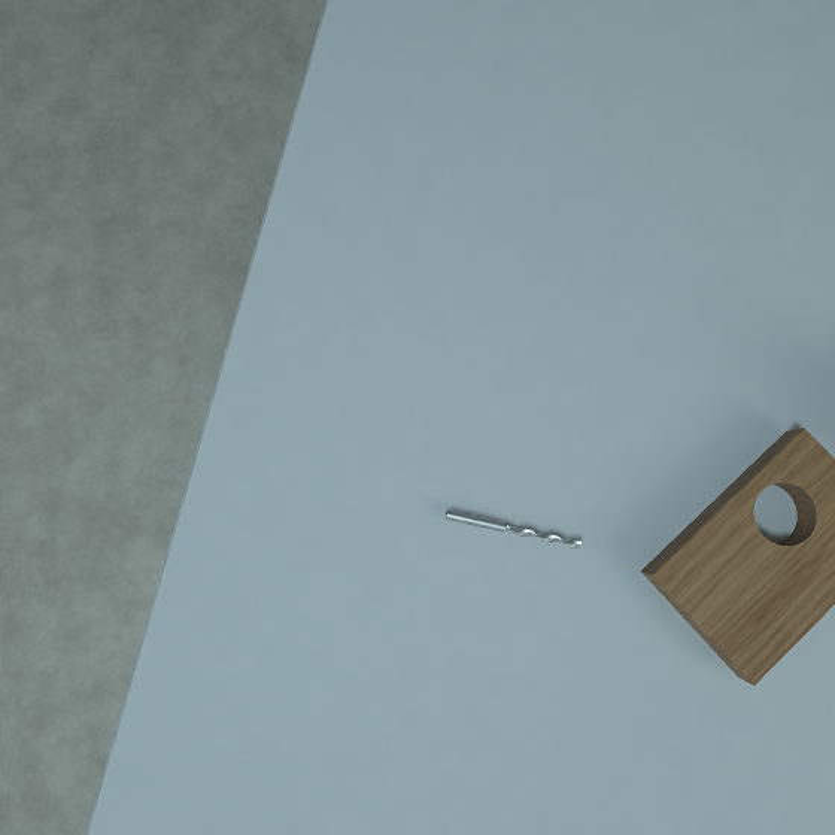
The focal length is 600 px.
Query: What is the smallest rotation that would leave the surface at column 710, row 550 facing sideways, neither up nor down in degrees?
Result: 90
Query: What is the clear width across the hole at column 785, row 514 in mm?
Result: 28
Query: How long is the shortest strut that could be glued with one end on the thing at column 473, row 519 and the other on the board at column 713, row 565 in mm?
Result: 31
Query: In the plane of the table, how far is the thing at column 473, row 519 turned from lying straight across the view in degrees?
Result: 13
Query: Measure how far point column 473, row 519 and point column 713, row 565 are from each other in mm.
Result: 108
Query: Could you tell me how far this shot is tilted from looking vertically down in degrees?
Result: 8
